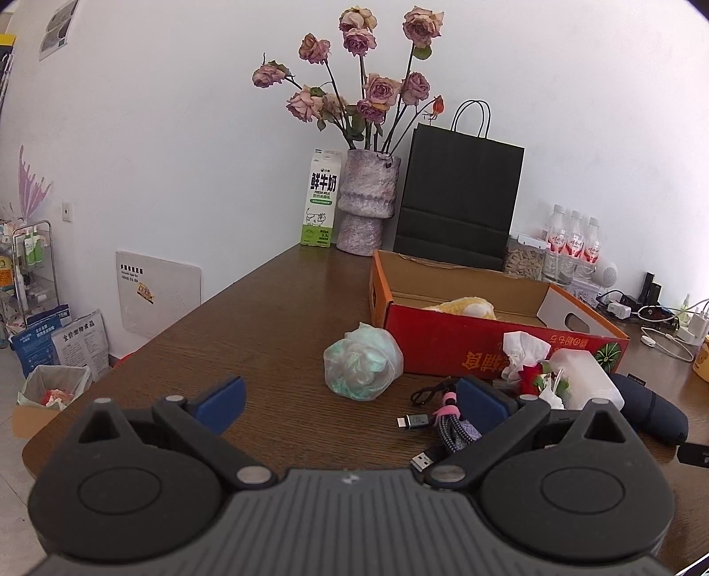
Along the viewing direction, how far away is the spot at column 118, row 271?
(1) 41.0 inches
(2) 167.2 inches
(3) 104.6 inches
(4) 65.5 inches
1
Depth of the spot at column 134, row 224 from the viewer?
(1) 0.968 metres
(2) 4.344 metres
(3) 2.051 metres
1
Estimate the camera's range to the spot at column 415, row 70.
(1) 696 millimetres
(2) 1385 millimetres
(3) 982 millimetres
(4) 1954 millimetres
1
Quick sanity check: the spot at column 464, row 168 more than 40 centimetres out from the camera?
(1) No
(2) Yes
2
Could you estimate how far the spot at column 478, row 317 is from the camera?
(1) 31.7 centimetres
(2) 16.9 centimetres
1
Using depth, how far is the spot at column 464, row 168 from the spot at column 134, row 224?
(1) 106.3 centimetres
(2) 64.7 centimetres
1
